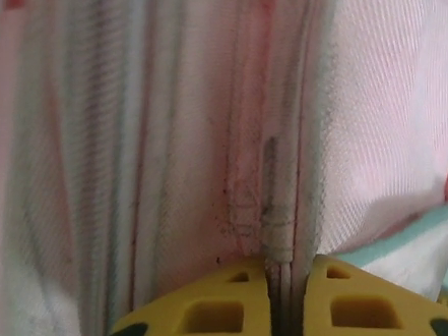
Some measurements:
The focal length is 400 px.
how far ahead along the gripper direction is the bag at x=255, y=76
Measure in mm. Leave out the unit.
15
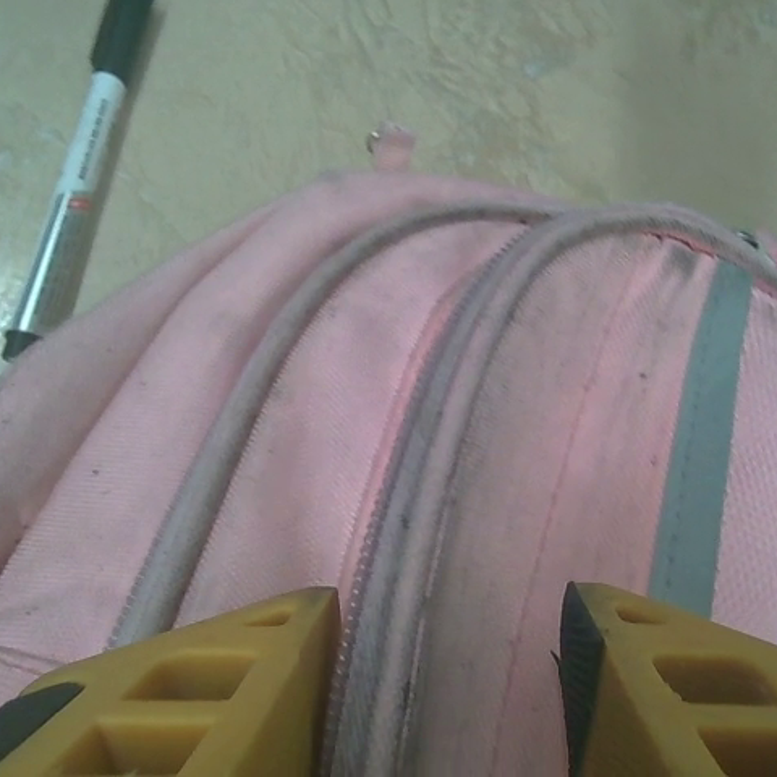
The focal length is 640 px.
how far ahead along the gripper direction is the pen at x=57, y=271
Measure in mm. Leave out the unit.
113
